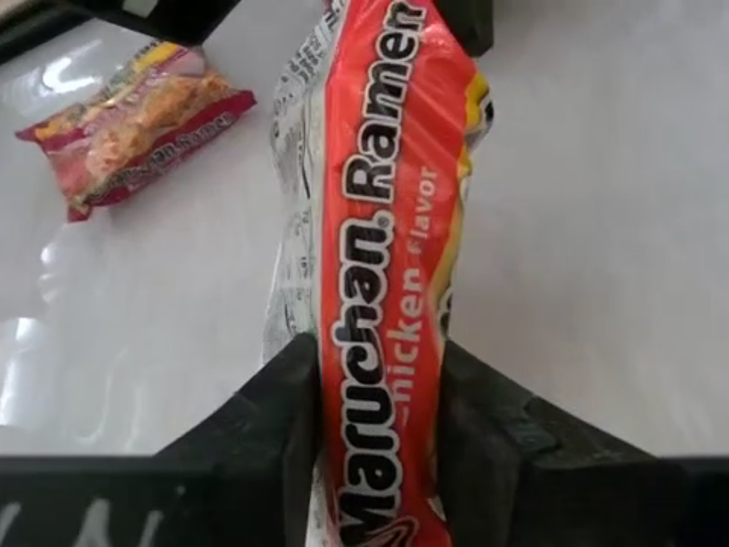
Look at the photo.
Query: What's the depth of the spot at pixel (378,139) in this frame?
Result: 8.4 cm
Query: How far is the spot at pixel (447,44) from where the picture was taken?
Result: 8.7 cm
Query: Depth to the spot at pixel (88,187), please.
Result: 27.7 cm
